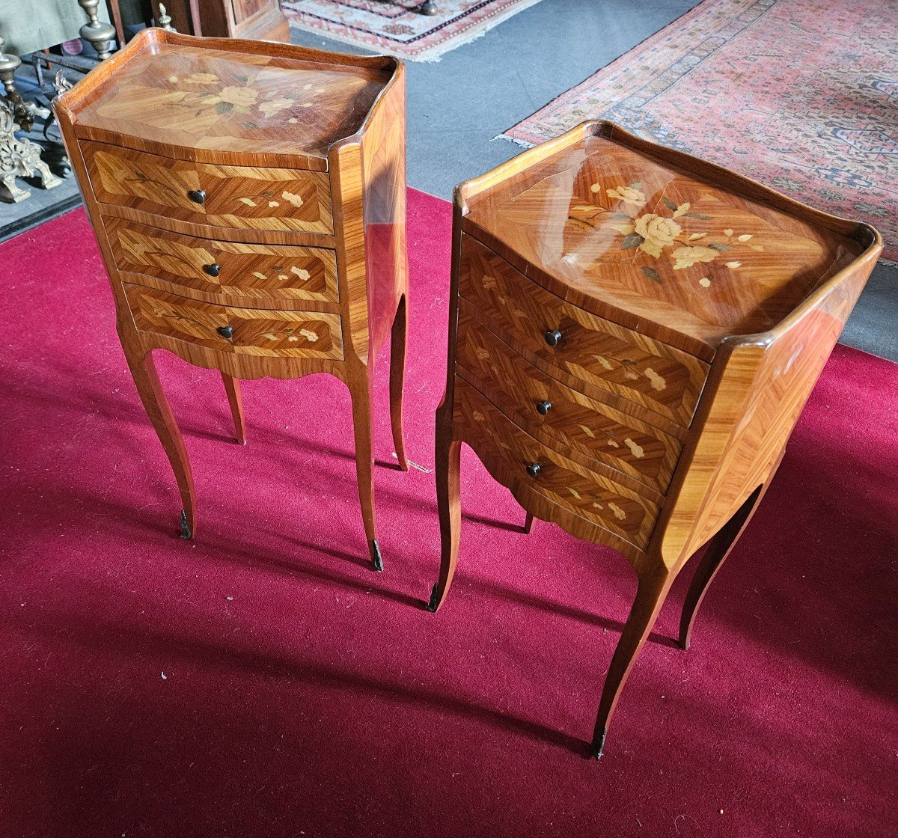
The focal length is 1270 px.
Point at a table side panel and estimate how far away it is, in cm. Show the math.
Location: (751, 417)
Opposite edges: (663, 555), (872, 254)
Span in pixels = sqrt((872 - 663)**2 + (555 - 254)**2) = 366 px
Real span ~ 37.5 cm
Depth = focal length * real span / span in pixels = 1270 * 37.5 / 366 = 130.1 cm
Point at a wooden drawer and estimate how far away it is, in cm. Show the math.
Location: (215, 187)
Opposite edges: (88, 173), (328, 209)
Span in pixels = sqrt((328 - 88)**2 + (209 - 173)**2) = 243 px
Real span ~ 27.5 cm
Depth = focal length * real span / span in pixels = 1270 * 27.5 / 243 = 143.7 cm
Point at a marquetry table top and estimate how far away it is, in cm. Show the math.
Location: (657, 240)
Opposite edges: (471, 200), (843, 267)
Span in pixels = sqrt((843 - 471)**2 + (267 - 200)**2) = 378 px
Real span ~ 39.7 cm
Depth = focal length * real span / span in pixels = 1270 * 39.7 / 378 = 133.4 cm
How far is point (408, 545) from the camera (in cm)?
184.2
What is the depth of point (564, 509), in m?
1.42
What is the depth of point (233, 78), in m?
1.57
